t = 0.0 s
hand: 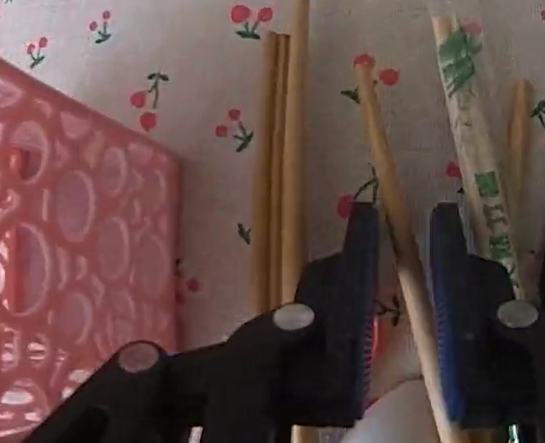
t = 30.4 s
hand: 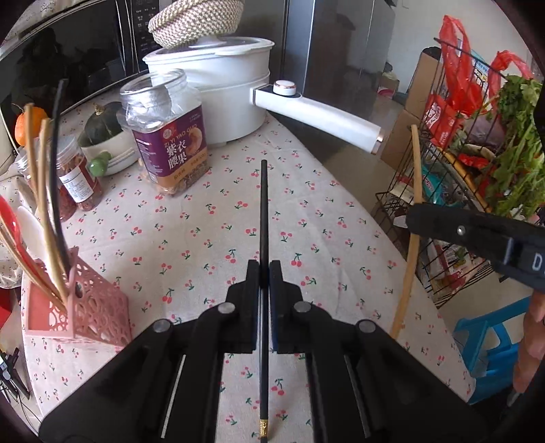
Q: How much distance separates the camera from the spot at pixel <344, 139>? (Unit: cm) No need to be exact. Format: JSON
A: {"value_cm": 26}
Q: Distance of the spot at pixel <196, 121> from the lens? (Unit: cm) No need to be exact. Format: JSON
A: {"value_cm": 24}
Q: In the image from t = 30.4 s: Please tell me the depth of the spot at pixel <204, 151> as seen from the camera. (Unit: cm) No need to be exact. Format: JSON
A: {"value_cm": 29}
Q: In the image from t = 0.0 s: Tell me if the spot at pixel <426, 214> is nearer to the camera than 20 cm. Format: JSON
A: {"value": true}
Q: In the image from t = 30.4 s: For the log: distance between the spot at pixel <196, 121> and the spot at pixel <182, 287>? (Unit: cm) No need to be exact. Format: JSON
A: {"value_cm": 20}
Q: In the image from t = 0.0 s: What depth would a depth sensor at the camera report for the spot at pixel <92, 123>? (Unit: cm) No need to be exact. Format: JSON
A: {"value_cm": 10}
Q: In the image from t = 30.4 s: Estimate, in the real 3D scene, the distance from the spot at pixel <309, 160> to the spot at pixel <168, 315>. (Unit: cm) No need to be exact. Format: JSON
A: {"value_cm": 31}
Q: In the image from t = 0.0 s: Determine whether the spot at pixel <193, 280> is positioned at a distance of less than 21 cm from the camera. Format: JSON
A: {"value": true}
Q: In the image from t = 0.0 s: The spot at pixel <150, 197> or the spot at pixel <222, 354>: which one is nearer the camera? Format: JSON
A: {"value": "spot at pixel <222, 354>"}
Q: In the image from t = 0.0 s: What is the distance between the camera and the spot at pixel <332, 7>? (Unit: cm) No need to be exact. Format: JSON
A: {"value_cm": 14}
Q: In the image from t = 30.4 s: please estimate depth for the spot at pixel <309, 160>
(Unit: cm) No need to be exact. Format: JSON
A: {"value_cm": 34}
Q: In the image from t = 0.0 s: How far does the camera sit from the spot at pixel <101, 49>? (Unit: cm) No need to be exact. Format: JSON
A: {"value_cm": 16}
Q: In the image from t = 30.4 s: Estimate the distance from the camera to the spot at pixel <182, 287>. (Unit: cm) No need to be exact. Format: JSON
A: {"value_cm": 21}
